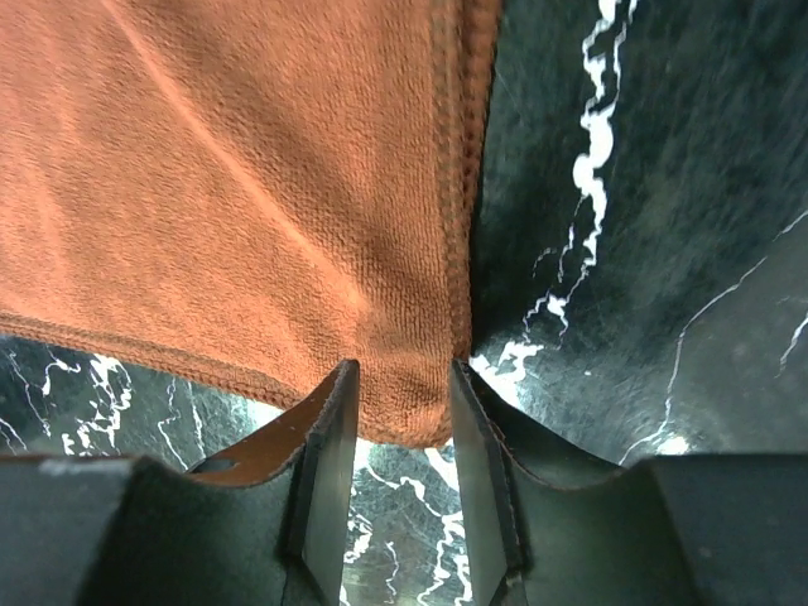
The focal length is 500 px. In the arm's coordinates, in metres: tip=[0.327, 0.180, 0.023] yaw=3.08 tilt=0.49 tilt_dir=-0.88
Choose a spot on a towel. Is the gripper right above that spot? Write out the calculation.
Towel: at (253, 190)
Going straight down, the gripper lands at: (407, 366)
Gap right in the picture ≈ -0.046 m
Gap up in the picture ≈ 0.050 m
Picture right, in the arm's axes = (cos(yaw), sin(yaw)) = (cos(3.08), sin(3.08)) = (-0.998, 0.062)
Picture up, in the arm's axes = (-sin(yaw), cos(yaw)) = (-0.062, -0.998)
Move = gap right × picture right + gap up × picture up = -0.046 × (-0.998, 0.062) + 0.050 × (-0.062, -0.998) = (0.043, -0.053) m
Target = tip + move = (0.327, 0.180) + (0.043, -0.053) = (0.370, 0.127) m
Distance to move = √(0.043² + (-0.053)²) = 0.068 m
Lined up (within 0.02 m)? 0.068 ≥ 0.02, so no
